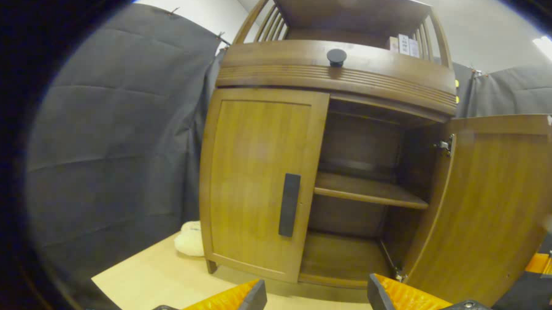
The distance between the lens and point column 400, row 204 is 39.3 centimeters.
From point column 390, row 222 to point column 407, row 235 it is 18.3 centimeters.
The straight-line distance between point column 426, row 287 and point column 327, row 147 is 66.0 centimeters.
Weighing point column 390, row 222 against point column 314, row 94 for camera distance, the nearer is point column 314, row 94.
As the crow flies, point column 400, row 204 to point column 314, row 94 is 36.4 centimeters.
